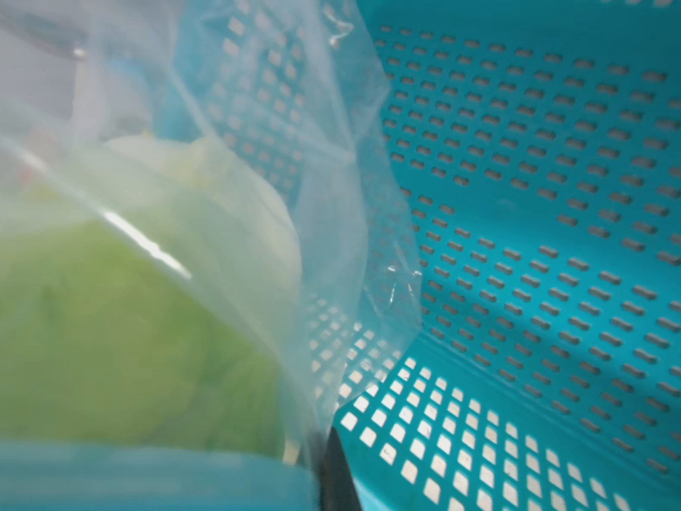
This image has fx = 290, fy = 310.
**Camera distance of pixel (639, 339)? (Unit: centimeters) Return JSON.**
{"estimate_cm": 15.9}

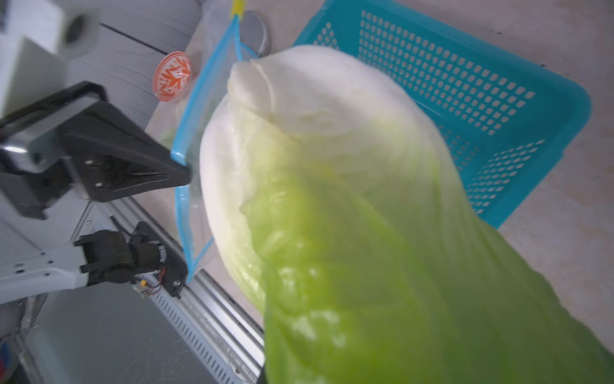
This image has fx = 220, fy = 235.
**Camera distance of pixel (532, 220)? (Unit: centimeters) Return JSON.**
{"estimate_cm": 29.9}

